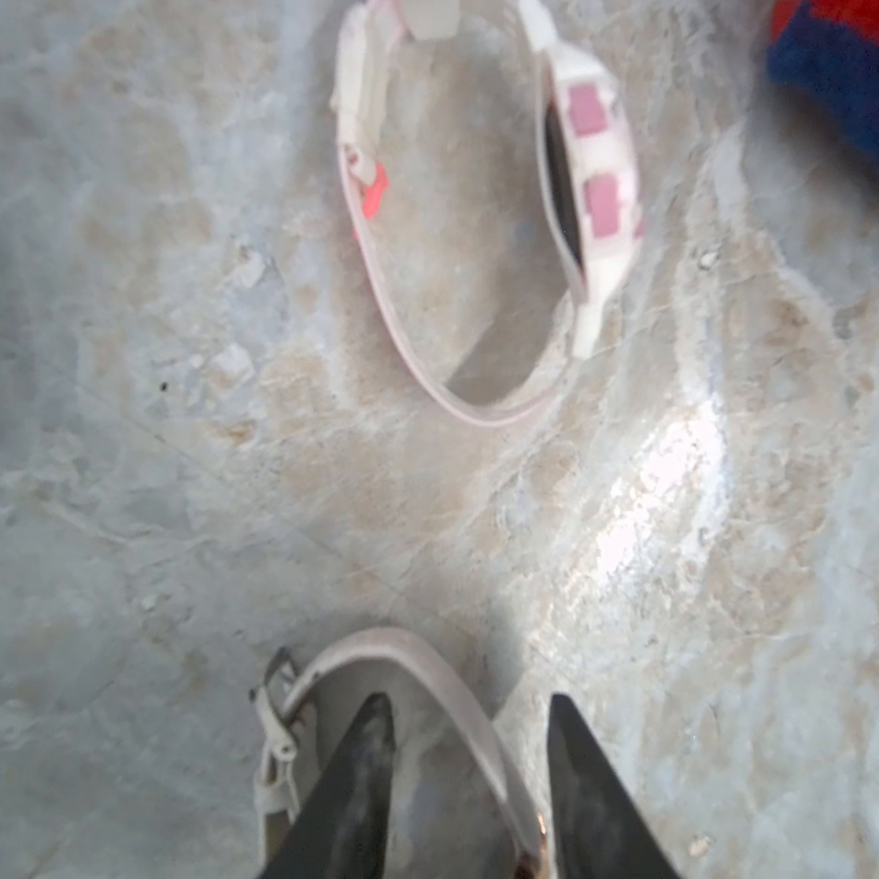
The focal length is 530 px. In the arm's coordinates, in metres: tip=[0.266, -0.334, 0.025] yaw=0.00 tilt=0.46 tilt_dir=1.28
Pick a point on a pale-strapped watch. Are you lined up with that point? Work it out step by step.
Pale-strapped watch: pixel (454, 700)
Going straight down, the gripper lands at: (466, 693)
Gap right in the picture ~ -0.002 m
Gap up in the picture ~ 0.000 m
Picture right, in the arm's axes = (cos(yaw), sin(yaw)) = (cos(0.00), sin(0.00)) = (1.000, 0.000)
Picture up, in the arm's axes = (-sin(yaw), cos(yaw)) = (0.000, 1.000)
Move = gap right * picture right + gap up * picture up = -0.002 * (1.000, 0.000) + 0.000 * (0.000, 1.000) = (-0.002, 0.000) m
Goal = tip + move = (0.266, -0.334) + (-0.002, 0.000) = (0.264, -0.334) m
Length of the move = sqrt((-0.002)**2 + 0.000**2) = 0.002 m
Lined up (within 0.02 m)? 0.002 < 0.02, so yes
